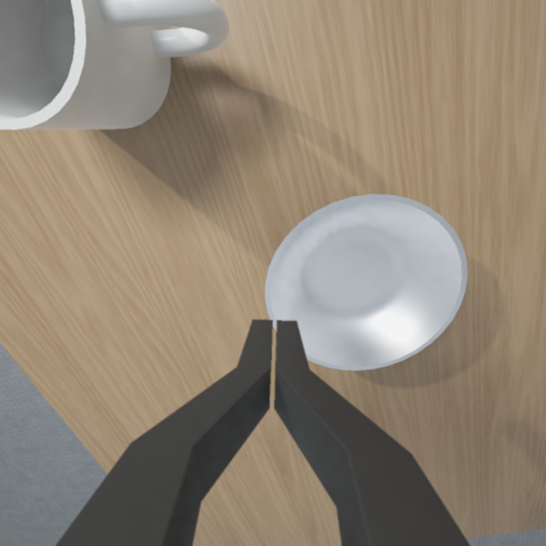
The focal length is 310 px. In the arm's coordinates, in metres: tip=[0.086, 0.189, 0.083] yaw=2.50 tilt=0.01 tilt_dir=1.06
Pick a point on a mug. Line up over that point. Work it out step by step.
Mug: pixel (103, 58)
Spot straight below the gripper: (277, 228)
Offset right in the image ≈ -0.059 m
Offset up in the image ≈ 0.076 m
Image right, in the arm's axes = (cos(yaw), sin(yaw)) = (cos(2.50), sin(2.50)) = (-0.801, 0.598)
Image up, in the arm's axes = (-sin(yaw), cos(yaw)) = (-0.598, -0.801)
Move = offset right · image right + offset up · image up = -0.059 · (-0.801, 0.598) + 0.076 · (-0.598, -0.801) = (0.002, -0.096) m
New position = tip + move = (0.086, 0.189) + (0.002, -0.096) = (0.088, 0.093) m
Length of the move = √(0.002² + (-0.096)²) = 0.096 m
Lined up before moving (within 0.02 m)? 0.096 ≥ 0.02, so no
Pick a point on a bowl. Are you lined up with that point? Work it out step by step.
Bowl: pixel (368, 281)
Spot straight below the gripper: (277, 228)
Offset right in the image ≈ 0.062 m
Offset up in the image ≈ -0.033 m
Image right, in the arm's axes = (cos(yaw), sin(yaw)) = (cos(2.50), sin(2.50)) = (-0.801, 0.598)
Image up, in the arm's axes = (-sin(yaw), cos(yaw)) = (-0.598, -0.801)
Move = offset right · image right + offset up · image up = 0.062 · (-0.801, 0.598) + (-0.033) · (-0.598, -0.801) = (-0.030, 0.064) m
New position = tip + move = (0.086, 0.189) + (-0.030, 0.064) = (0.056, 0.253) m
Length of the move = √((-0.030)² + 0.064²) = 0.071 m
Lined up (within 0.02 m)? 0.071 ≥ 0.02, so no
